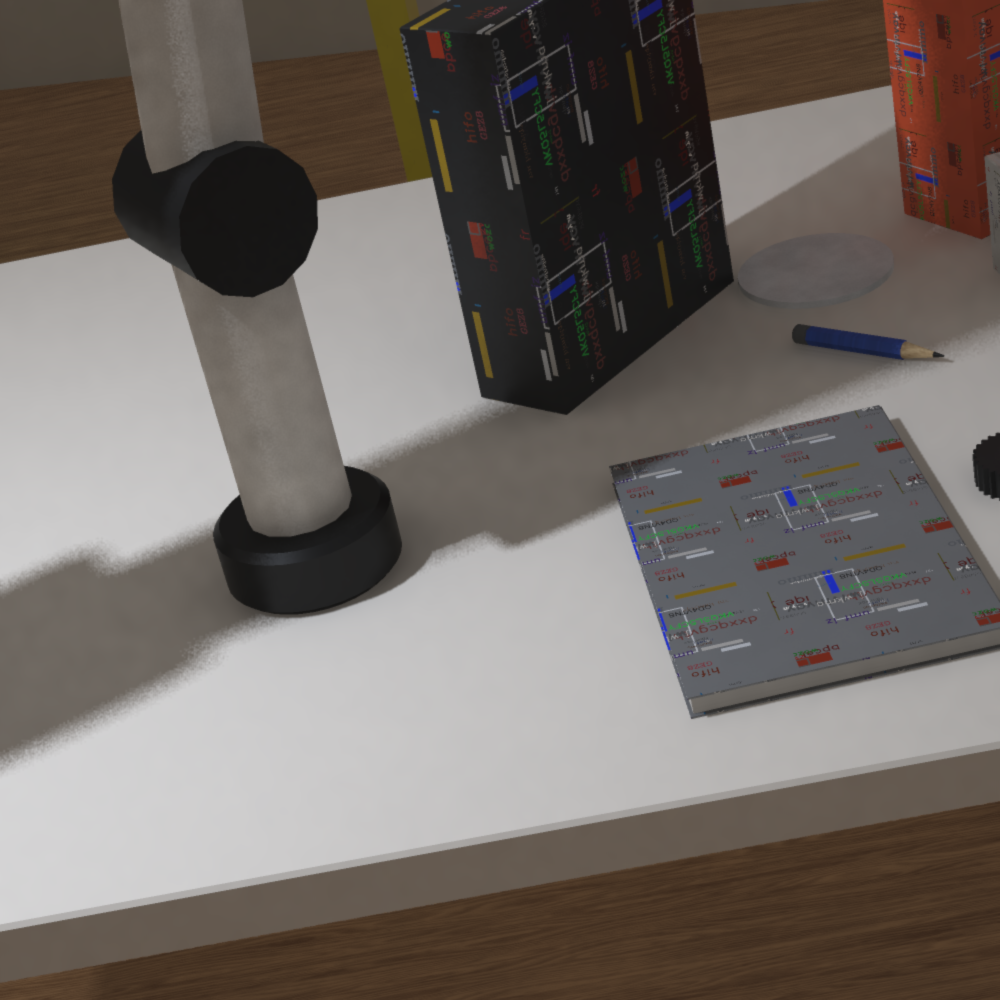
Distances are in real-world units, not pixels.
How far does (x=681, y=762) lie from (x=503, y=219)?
0.34 m

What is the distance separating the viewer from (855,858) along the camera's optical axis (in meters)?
1.81

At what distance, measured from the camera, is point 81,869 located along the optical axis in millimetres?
854

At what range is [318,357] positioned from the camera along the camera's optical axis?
1229 mm

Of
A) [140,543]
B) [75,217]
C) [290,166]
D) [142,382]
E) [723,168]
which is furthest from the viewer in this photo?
[75,217]

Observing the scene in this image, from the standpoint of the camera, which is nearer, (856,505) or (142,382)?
(856,505)

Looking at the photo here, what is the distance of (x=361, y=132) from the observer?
3638mm

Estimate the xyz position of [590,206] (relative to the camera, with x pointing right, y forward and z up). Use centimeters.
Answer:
(4.7, 108.9, 15.4)

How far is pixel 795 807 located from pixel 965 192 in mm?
495

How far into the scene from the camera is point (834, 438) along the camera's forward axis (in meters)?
1.01

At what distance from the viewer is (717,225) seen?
1.18 m

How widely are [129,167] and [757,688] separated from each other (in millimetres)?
359

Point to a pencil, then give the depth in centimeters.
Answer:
(859,343), 109.9 centimeters

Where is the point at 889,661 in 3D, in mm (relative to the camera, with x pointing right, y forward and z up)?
(162, 862, -67)

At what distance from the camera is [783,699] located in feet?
2.83

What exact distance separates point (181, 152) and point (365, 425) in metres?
0.28

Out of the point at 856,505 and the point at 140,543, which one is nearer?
the point at 856,505

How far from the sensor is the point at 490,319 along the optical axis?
110.7 centimetres
